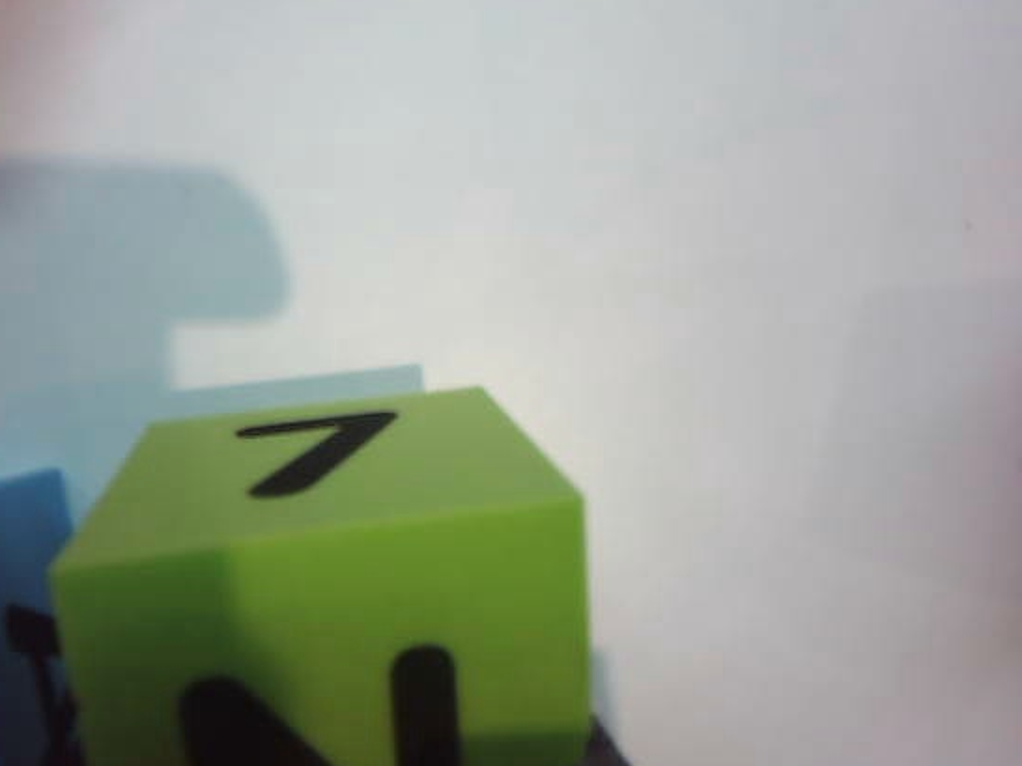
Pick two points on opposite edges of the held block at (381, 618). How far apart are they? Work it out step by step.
Physical size: about 4.4 cm
Edges: (60, 647), (587, 600)
Size in pixels = sqrt((587 - 60)^2 + (647 - 600)^2) = 529 px
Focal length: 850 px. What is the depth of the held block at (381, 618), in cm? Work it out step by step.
Depth = focal length * physical size / size in pixels = 850 * 4.4 / 529 = 7.1 cm
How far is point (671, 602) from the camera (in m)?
0.165
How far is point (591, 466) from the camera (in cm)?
16.3
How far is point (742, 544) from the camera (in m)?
0.167
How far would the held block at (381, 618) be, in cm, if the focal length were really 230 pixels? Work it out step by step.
Depth = focal length * physical size / size in pixels = 230 * 4.4 / 529 = 1.9 cm
